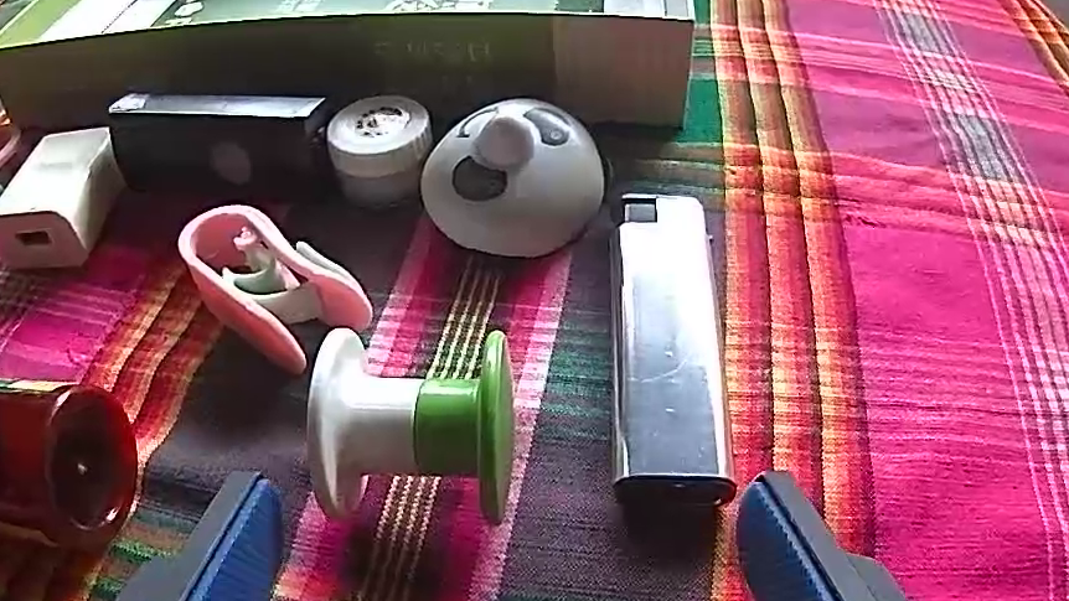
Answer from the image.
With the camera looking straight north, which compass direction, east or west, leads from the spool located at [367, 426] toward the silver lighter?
east

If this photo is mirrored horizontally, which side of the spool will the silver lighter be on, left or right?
left

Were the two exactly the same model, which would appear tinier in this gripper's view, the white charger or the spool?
the white charger

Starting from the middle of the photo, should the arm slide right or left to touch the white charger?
left

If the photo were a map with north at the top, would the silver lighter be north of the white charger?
no

